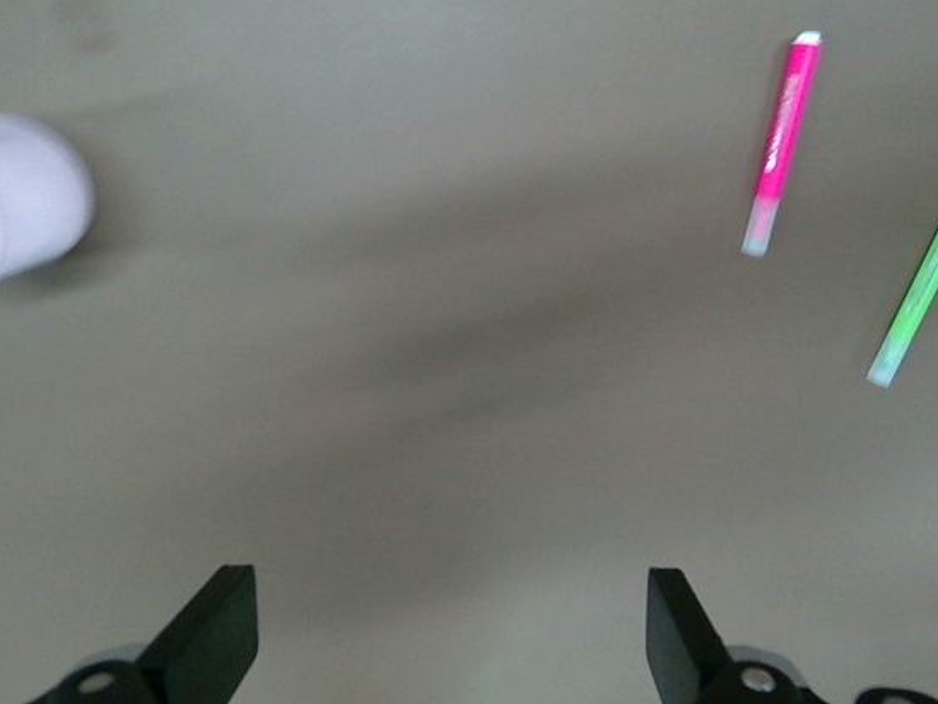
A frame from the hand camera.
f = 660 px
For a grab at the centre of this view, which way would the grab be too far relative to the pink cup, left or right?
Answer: right
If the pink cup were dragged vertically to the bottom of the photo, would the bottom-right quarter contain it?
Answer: no
